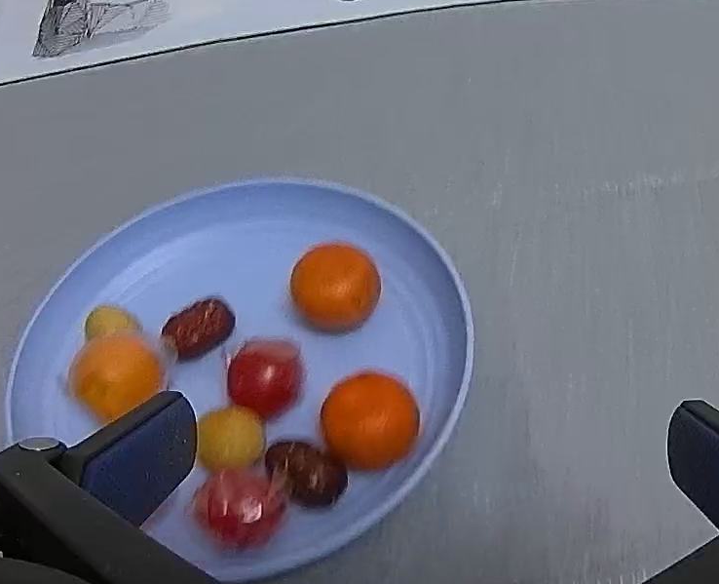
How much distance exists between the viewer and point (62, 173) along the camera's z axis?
1.431ft

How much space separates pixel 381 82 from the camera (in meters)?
0.45

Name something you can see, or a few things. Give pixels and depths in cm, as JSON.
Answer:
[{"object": "round pale-blue plate", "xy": [429, 260], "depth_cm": 31.3}]

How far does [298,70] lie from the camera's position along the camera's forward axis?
1.549 ft

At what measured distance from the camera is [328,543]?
23.0 centimetres

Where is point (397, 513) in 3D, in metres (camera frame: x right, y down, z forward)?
(0.013, 0.081, 0.260)

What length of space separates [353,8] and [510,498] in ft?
1.27

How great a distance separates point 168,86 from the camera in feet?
1.59

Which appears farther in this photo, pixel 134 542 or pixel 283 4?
pixel 283 4

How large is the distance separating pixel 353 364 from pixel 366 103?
19.3cm

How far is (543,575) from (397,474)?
64 millimetres

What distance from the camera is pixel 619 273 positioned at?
0.32 meters

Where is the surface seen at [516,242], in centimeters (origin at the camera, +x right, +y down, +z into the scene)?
(7.4, -2.3, 34.1)

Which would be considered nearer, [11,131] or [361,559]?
[361,559]

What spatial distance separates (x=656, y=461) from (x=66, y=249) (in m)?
0.32

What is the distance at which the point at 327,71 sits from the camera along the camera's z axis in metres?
0.47

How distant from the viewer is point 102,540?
7.3cm

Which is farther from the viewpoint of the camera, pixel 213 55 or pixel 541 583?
pixel 213 55
